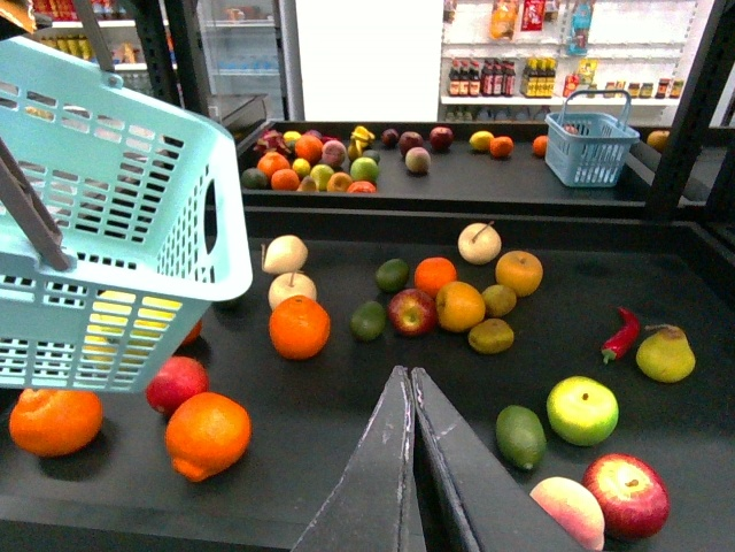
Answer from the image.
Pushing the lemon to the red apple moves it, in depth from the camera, closer
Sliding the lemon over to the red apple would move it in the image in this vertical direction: down.
